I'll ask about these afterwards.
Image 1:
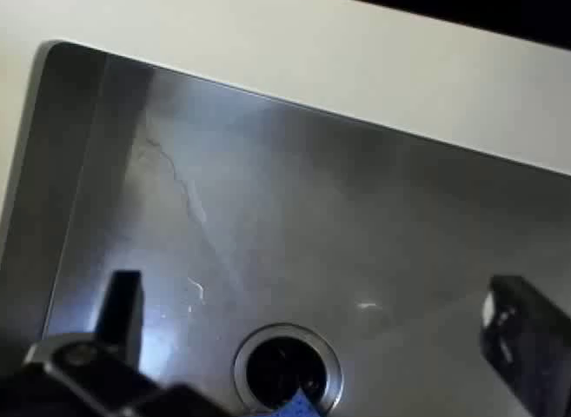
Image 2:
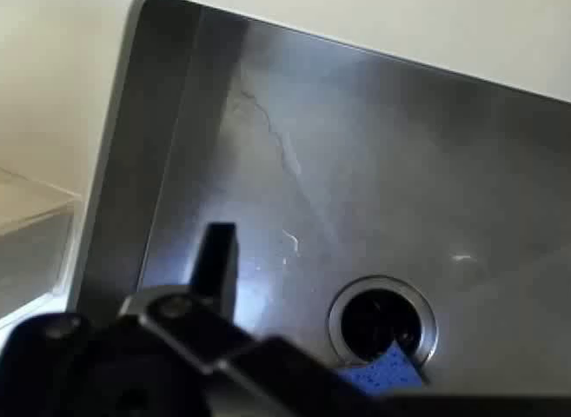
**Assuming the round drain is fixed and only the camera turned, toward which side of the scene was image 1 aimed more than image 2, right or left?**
right

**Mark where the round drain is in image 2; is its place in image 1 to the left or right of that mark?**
left

